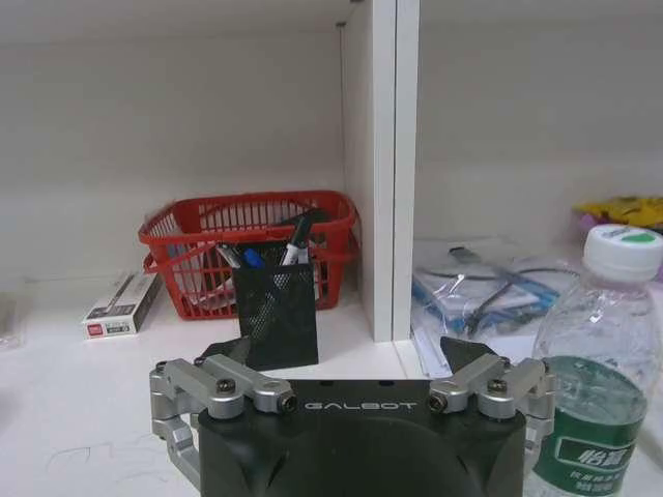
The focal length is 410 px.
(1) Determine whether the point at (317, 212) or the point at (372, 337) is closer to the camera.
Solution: the point at (372, 337)
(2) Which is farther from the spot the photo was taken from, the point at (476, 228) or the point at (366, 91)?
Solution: the point at (476, 228)
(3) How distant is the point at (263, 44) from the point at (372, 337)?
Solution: 15.7 inches
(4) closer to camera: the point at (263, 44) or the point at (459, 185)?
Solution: the point at (263, 44)
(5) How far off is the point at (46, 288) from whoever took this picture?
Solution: 23.7 inches
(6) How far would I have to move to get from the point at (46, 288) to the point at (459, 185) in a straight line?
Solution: 25.4 inches
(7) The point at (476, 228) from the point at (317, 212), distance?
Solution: 10.4 inches
